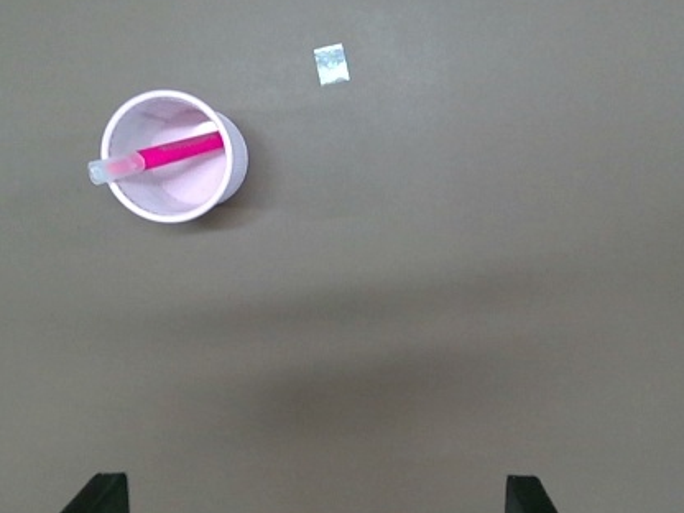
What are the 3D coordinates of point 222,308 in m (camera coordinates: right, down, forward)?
(-0.101, 0.044, 0.549)

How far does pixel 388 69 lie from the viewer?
0.516 m

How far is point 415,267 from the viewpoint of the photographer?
54.2cm

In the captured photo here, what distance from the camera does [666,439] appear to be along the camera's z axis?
56.5 centimetres

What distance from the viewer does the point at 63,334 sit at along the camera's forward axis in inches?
21.80

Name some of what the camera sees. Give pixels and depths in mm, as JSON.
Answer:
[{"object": "marker", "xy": [165, 155], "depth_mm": 462}, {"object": "small scrap", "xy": [331, 66], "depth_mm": 516}]

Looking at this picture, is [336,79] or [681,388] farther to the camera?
[681,388]

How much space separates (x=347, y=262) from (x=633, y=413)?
0.953 ft

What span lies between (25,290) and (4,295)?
0.019 metres

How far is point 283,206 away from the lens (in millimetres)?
535

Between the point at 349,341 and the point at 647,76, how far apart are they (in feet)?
1.093

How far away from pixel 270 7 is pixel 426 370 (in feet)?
1.084

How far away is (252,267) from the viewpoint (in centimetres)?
54.3

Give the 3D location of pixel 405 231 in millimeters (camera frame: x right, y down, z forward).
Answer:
(54, -22, 537)

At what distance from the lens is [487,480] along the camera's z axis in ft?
1.878

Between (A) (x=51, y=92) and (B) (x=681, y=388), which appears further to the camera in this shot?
(B) (x=681, y=388)

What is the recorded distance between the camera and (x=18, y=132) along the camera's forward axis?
526 millimetres
